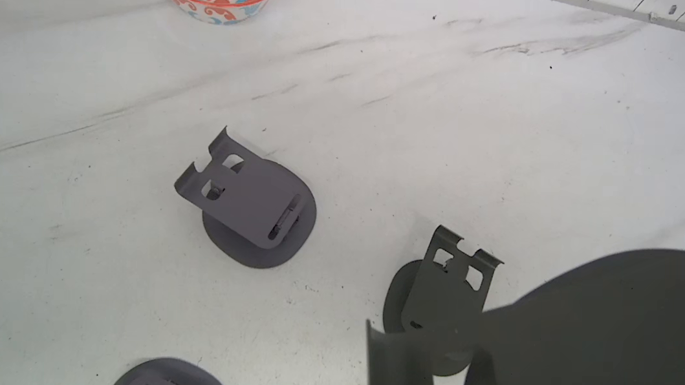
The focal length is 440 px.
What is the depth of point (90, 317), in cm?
28.3
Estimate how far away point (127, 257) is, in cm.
30.2
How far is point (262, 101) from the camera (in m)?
0.378
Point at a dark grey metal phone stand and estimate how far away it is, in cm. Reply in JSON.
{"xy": [253, 197], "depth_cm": 32.3}
